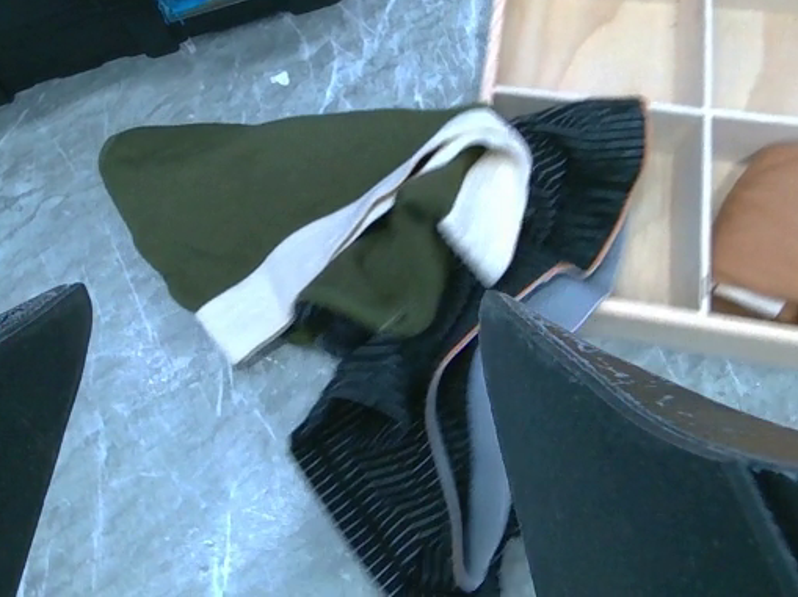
range to the underwear at (402, 458) from gripper tips: 16 cm.
